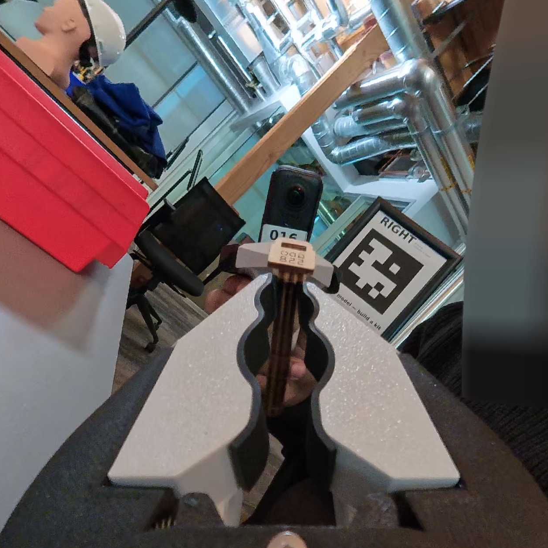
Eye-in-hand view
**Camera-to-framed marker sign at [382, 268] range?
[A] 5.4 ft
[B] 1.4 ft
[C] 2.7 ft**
C

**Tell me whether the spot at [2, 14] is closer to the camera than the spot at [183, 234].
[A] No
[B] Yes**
A

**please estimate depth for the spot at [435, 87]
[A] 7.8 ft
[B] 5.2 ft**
A

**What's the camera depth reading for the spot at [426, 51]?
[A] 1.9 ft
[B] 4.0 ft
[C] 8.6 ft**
C

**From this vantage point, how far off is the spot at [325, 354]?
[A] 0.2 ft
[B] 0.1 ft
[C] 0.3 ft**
C

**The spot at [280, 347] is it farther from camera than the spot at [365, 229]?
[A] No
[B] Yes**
A

